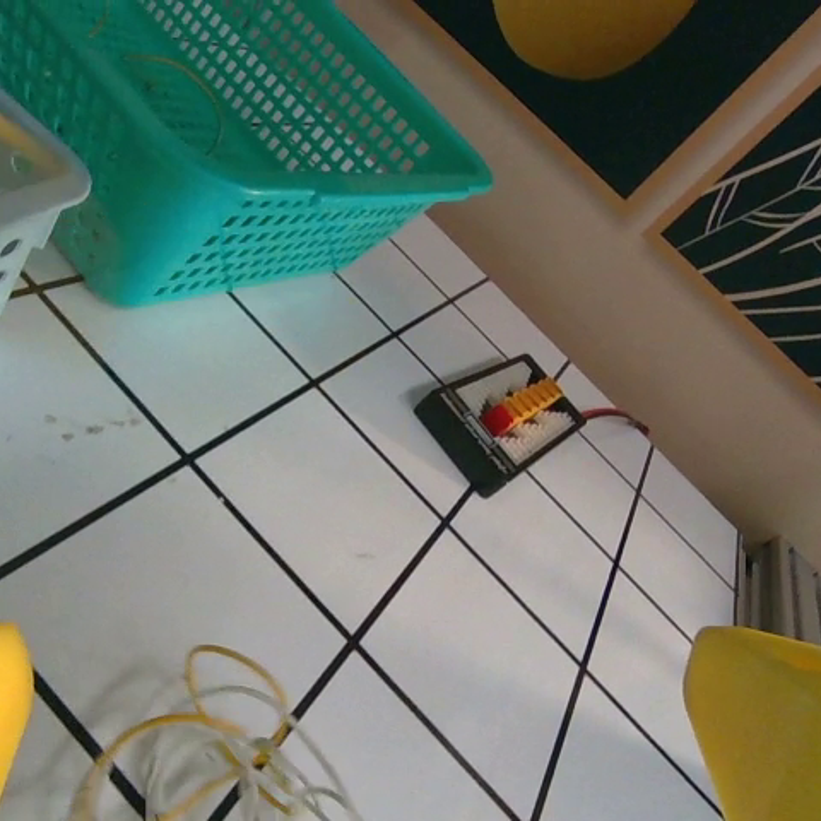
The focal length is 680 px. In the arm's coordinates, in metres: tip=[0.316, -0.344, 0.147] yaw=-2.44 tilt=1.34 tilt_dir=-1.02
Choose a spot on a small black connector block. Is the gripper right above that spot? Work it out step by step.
Small black connector block: at (503, 418)
Going straight down, the gripper lands: below the image
Error right in the image ≈ 0.175 m
Error up in the image ≈ 0.251 m
Image right, in the arm's axes = (cos(yaw), sin(yaw)) = (cos(-2.44), sin(-2.44)) = (-0.764, -0.645)
Image up, in the arm's axes = (-sin(yaw), cos(yaw)) = (0.645, -0.764)
Move = error right × image right + error up × image up = 0.175 × (-0.764, -0.645) + 0.251 × (0.645, -0.764) = (0.028, -0.305) m
New position = tip + move = (0.316, -0.344) + (0.028, -0.305) = (0.344, -0.649) m
Length of the move = √(0.028² + (-0.305)²) = 0.306 m
Lined up (within 0.02 m)? 0.306 ≥ 0.02, so no
